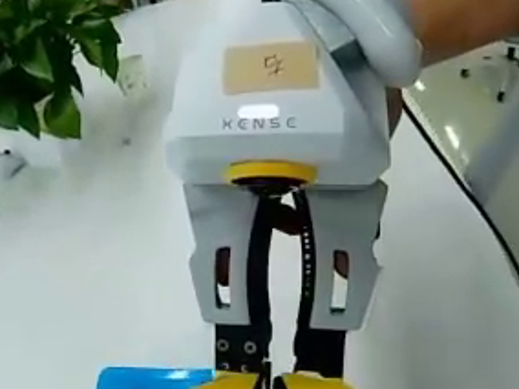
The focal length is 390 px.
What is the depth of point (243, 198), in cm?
16.1
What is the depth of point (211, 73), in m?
0.100
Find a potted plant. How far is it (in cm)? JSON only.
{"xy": [22, 39], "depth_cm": 40.3}
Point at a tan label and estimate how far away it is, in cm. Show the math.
Location: (285, 63)
Edge pixels: (224, 70), (317, 63)
Size in pixels = √((317 - 224)² + (70 - 63)²) = 93 px
Actual size ≈ 2.5 cm
Distance = focal length · actual size / size in pixels = 390 · 2.5 / 93 = 10.5 cm
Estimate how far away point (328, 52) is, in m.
0.100
